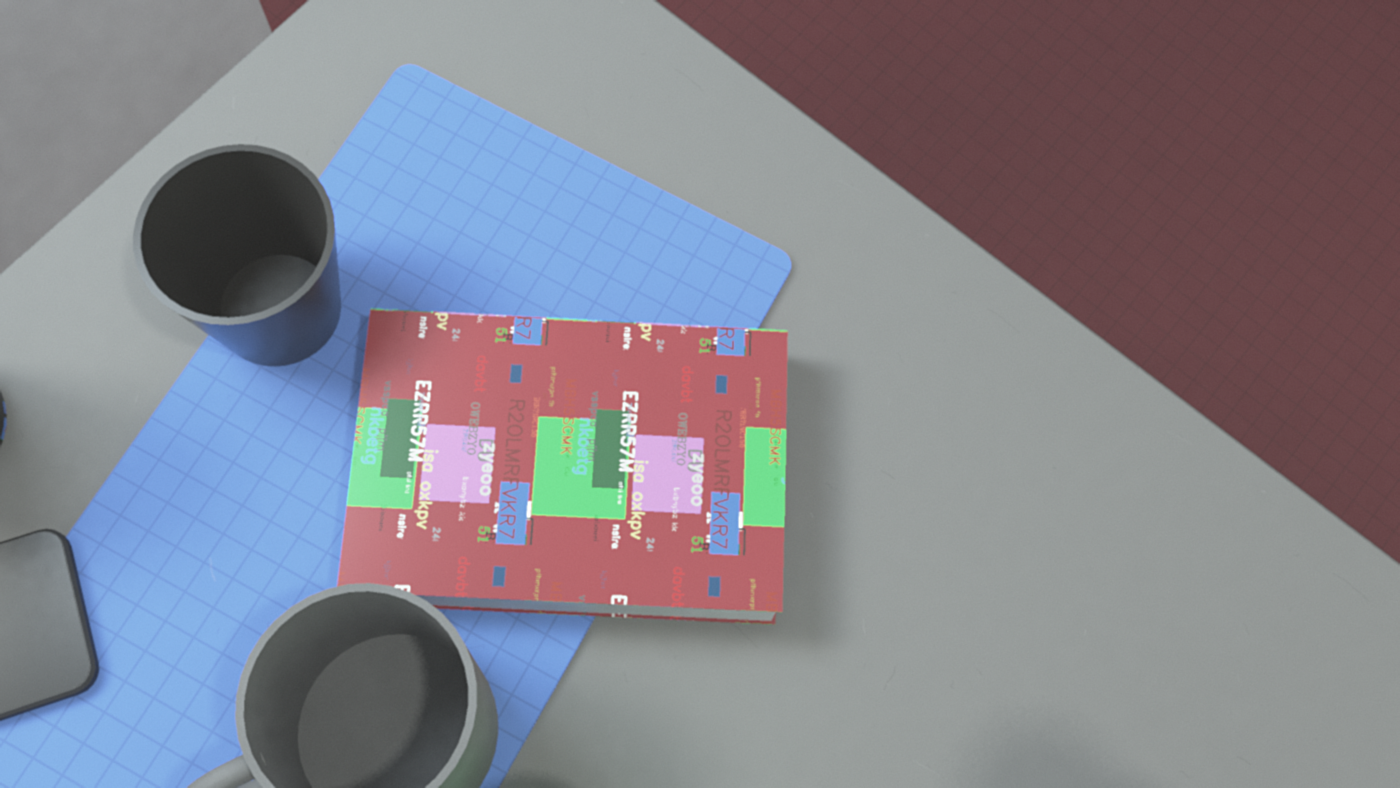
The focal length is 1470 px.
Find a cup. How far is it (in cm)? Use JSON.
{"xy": [244, 251], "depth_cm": 67.2}
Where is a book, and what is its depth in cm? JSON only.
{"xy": [570, 466], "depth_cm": 63.0}
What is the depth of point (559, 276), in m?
0.69
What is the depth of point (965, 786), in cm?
62.6
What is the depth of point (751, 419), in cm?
64.0
